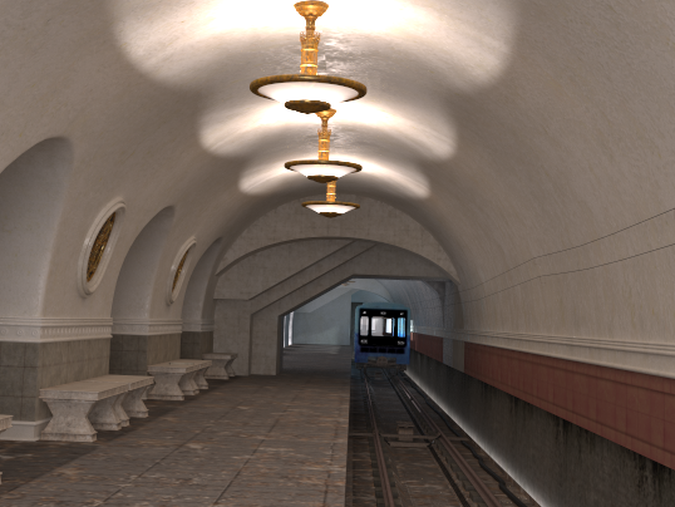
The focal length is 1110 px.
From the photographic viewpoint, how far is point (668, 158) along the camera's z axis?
7.67 metres

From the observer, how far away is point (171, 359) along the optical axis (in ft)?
64.0

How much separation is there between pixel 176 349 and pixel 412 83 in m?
9.64

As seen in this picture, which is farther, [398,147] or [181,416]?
[398,147]

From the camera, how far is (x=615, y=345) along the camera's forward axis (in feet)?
34.2

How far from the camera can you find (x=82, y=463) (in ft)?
31.7

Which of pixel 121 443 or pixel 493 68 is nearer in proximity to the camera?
pixel 493 68

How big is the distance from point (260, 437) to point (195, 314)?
36.2 feet

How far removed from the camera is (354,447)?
2108cm

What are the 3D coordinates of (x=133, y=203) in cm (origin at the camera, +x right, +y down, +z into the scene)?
(-253, -61, 1369)

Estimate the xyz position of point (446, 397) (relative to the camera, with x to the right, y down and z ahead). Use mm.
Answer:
(2880, 3810, 30155)

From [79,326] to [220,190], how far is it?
544 cm

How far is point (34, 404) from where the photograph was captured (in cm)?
1117

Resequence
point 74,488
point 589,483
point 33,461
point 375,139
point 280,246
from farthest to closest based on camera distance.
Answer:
point 280,246 → point 375,139 → point 589,483 → point 33,461 → point 74,488

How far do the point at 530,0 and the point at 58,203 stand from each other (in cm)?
541

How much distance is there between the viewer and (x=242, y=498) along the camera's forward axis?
817 cm

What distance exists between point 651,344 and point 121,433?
231 inches

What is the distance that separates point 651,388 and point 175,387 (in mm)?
9538

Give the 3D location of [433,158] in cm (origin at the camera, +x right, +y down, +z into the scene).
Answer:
(135, -134, 1567)

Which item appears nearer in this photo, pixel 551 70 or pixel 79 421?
pixel 551 70

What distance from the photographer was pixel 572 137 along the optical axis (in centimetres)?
957

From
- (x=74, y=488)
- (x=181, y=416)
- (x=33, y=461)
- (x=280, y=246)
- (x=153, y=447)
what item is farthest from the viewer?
(x=280, y=246)

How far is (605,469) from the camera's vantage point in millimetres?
11284
